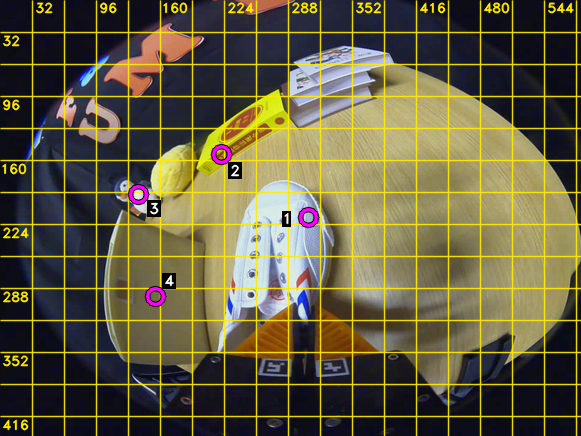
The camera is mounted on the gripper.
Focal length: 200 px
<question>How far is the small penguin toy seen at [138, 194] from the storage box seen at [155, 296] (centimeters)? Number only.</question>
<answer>60.9</answer>
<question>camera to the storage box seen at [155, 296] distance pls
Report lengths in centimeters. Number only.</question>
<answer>21.7</answer>
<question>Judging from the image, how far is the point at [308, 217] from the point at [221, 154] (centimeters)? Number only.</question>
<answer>36.0</answer>
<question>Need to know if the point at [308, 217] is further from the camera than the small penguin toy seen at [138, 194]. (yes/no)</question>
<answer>no</answer>
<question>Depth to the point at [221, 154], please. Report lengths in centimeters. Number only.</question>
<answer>42.7</answer>
